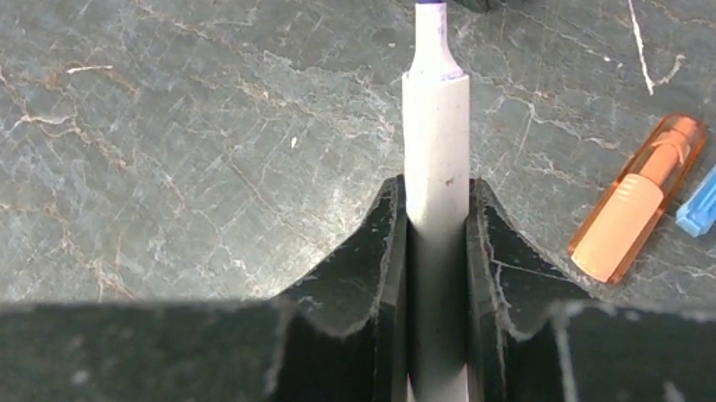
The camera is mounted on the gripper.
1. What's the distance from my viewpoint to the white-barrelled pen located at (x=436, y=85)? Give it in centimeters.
Approximately 10.6 cm.
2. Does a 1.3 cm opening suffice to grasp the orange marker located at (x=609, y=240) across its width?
No.
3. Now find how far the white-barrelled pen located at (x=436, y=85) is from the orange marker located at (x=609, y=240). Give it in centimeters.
Approximately 18.3 cm.
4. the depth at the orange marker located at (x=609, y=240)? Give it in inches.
Approximately 10.4 in.
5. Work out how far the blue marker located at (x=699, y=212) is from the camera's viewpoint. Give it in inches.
Approximately 9.7 in.
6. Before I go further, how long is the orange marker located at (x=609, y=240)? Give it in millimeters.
Approximately 84 mm.
